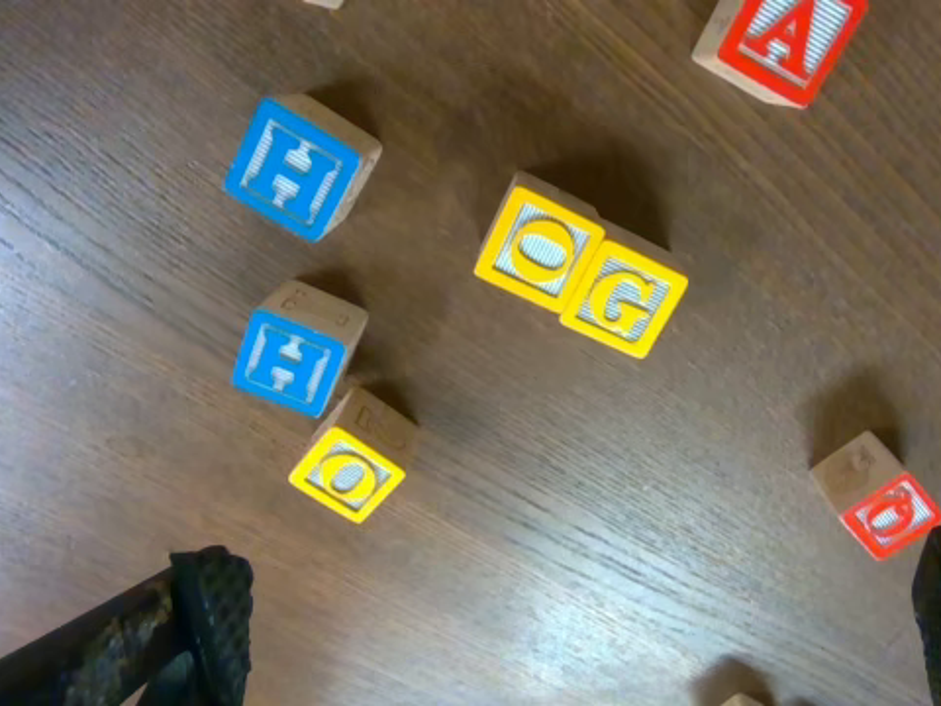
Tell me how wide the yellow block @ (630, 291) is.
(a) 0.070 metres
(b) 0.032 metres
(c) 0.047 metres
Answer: (b) 0.032 metres
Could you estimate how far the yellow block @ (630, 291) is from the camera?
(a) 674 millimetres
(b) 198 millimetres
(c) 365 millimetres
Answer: (b) 198 millimetres
